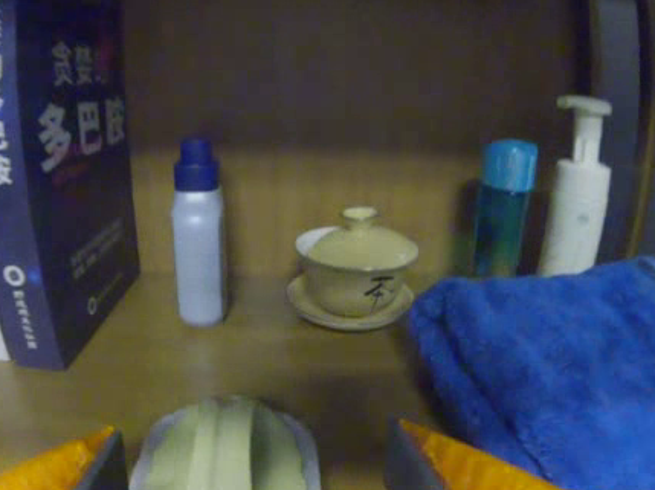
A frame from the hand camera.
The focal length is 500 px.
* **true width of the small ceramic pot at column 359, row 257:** 75 millimeters
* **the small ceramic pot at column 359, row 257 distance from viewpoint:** 301 millimeters
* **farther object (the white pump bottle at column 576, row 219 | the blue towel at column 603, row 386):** the white pump bottle
